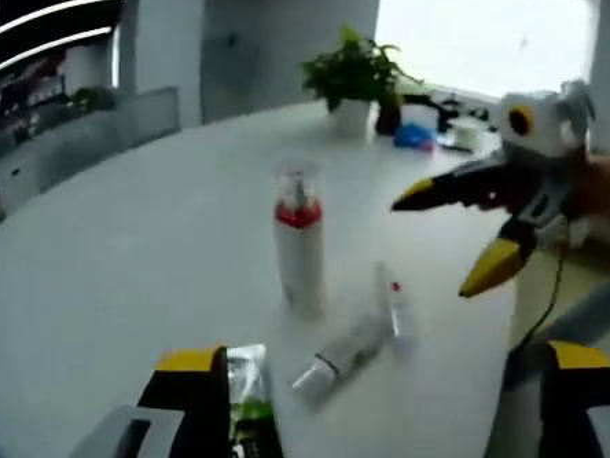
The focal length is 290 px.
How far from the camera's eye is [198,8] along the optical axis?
201.3 centimetres

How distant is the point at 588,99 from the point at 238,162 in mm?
717

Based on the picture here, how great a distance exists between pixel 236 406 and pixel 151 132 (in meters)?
1.838

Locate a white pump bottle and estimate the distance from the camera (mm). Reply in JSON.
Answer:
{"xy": [298, 246], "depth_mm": 267}

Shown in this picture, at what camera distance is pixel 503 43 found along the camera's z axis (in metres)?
1.425

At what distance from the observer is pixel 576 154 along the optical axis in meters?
0.150

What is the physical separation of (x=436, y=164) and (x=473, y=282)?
0.672 meters

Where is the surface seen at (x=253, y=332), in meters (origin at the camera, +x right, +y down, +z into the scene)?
(-0.060, 0.111, 0.303)

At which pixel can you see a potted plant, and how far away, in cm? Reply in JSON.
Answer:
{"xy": [355, 72], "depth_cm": 84.9}

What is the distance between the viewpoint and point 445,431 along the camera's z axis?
18.9 cm

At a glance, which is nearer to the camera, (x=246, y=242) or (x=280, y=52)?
(x=246, y=242)

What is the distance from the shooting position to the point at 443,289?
34.2 cm

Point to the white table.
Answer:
(113, 286)

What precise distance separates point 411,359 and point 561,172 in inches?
8.96

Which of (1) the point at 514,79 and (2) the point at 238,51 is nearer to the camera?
(1) the point at 514,79

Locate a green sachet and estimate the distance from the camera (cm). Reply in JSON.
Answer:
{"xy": [246, 436], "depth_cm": 19.9}

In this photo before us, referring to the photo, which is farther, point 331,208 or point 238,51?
point 238,51

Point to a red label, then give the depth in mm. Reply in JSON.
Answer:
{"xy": [393, 289], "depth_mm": 311}

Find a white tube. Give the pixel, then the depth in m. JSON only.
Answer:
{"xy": [340, 355], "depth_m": 0.245}

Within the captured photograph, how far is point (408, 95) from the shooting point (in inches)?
38.15

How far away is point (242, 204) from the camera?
0.546 m

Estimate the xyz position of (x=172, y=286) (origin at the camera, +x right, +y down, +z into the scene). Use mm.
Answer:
(-183, 75, 361)

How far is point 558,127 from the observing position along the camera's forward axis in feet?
0.478
